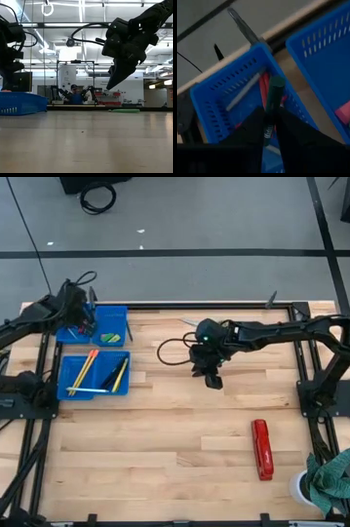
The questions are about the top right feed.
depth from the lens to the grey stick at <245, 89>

22.4 cm

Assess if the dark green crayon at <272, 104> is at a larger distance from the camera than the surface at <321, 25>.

nope

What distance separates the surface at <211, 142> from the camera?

17.3 cm

